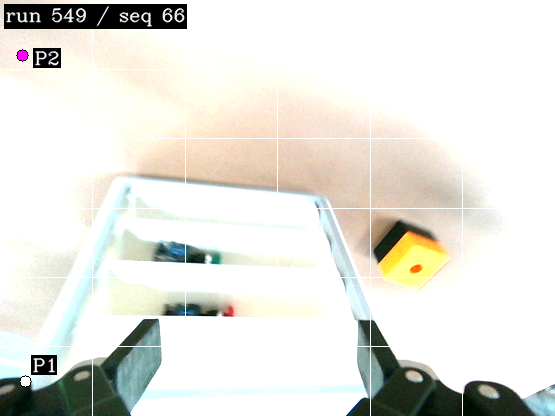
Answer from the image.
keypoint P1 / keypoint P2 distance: 0.389 metres
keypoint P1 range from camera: 0.101 metres
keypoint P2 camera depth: 0.355 metres
